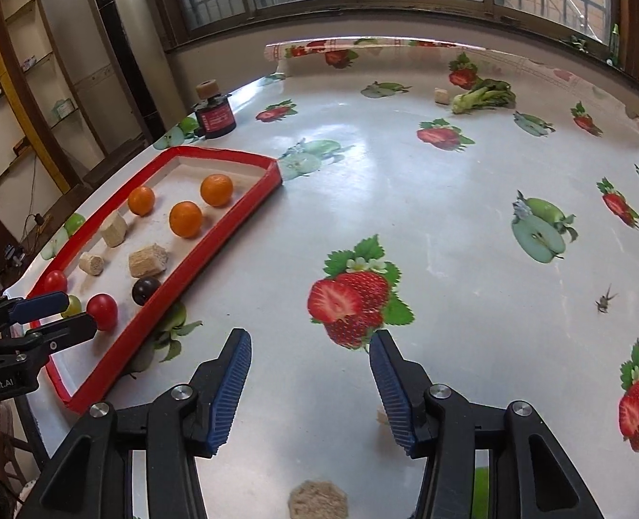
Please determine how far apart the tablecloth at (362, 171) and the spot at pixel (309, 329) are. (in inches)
7 inches
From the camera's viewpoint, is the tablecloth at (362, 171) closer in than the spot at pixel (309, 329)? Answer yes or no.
no
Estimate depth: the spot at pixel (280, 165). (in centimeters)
32 centimeters
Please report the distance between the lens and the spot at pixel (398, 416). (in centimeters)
8 centimeters
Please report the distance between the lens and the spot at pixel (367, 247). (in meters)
0.23 meters
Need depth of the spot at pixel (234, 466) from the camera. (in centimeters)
14 centimeters
